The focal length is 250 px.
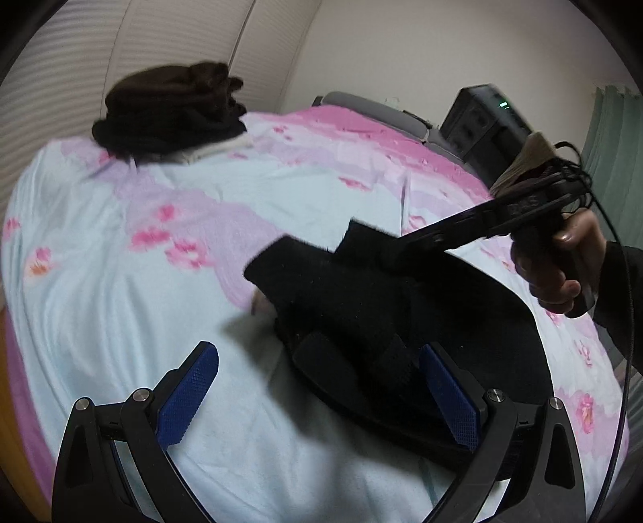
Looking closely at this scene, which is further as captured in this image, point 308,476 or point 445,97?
point 445,97

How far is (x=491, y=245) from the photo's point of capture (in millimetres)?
460

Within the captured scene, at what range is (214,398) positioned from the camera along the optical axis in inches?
4.93

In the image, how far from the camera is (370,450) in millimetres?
128

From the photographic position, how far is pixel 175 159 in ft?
1.154

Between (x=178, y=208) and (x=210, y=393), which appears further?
(x=178, y=208)

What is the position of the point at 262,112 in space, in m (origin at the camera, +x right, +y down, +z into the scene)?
(-0.482, -1.393, 1.786)

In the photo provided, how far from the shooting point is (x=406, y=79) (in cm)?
154.6

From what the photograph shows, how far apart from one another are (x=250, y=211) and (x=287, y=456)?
262mm

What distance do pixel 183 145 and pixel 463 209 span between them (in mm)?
669

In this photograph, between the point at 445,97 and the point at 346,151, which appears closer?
the point at 346,151

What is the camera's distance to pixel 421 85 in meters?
1.539

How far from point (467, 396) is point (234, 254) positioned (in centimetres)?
21.2

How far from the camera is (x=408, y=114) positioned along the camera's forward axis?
162.6cm

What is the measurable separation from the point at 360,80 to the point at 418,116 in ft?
1.963

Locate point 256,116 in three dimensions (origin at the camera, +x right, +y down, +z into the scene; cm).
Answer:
(-24.0, -60.3, 79.9)

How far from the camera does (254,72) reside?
136.6 cm
